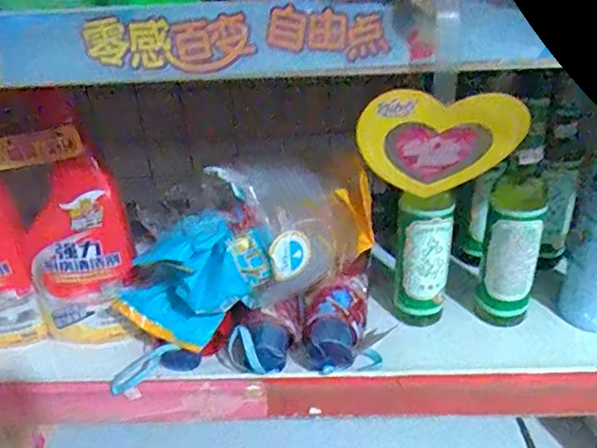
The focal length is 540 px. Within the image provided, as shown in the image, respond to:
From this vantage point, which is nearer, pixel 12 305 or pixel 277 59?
pixel 277 59

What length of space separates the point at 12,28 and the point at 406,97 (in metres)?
0.230

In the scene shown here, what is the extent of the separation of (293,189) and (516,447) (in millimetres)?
519

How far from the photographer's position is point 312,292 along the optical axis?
0.488 metres

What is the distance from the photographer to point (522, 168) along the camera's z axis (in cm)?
44.7

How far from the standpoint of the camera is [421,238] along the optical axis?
46.5cm

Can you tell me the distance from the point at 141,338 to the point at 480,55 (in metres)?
0.385

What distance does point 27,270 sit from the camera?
0.467 m

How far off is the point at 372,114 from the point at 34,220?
0.309 m

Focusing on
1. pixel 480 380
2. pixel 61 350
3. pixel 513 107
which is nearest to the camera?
pixel 513 107

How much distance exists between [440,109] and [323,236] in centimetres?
18.2

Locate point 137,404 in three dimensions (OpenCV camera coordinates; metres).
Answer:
(-0.136, 0.152, 0.452)

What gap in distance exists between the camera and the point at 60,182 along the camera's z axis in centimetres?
43.0

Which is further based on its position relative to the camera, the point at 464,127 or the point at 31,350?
the point at 31,350

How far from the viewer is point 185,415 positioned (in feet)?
1.510

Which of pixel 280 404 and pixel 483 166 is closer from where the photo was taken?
pixel 483 166

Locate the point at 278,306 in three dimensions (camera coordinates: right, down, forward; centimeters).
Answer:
(-1.8, 7.3, 47.5)

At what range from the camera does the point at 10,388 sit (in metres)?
0.455

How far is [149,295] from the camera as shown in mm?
459

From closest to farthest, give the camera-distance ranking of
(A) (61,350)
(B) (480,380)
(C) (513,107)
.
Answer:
1. (C) (513,107)
2. (B) (480,380)
3. (A) (61,350)

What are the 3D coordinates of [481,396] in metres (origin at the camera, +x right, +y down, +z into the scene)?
(0.154, 0.146, 0.453)

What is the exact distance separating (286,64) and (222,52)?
0.118ft

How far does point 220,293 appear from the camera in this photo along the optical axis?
0.438 m
